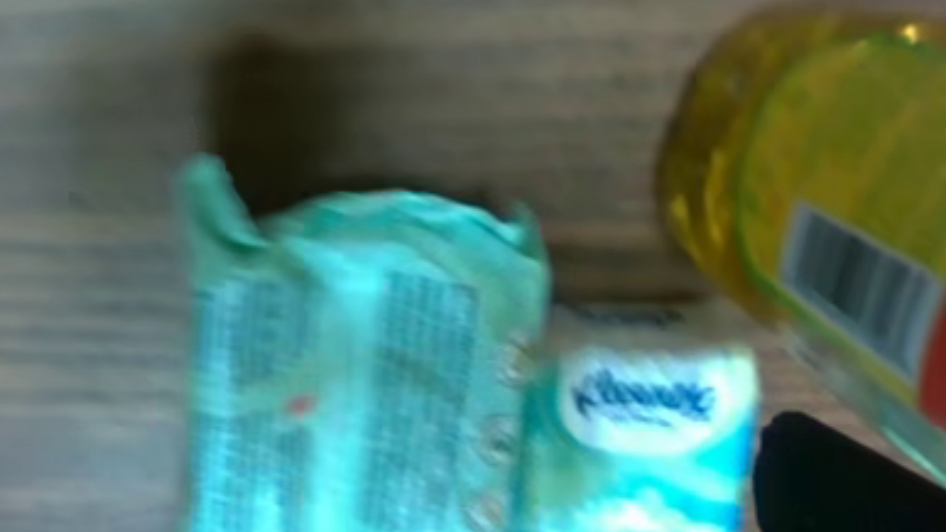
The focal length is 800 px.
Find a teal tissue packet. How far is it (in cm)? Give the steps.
Pixel: (373, 295)
Endpoints: (194, 380), (523, 384)
Span in the image = sqrt((523 - 194)**2 + (384 - 380)**2) = 329 px
True span ~ 6.2 cm
Distance = focal length * true span / span in the image = 800 * 6.2 / 329 = 15.1 cm
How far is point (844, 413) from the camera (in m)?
0.20
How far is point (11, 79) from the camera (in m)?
0.15
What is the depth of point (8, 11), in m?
0.15
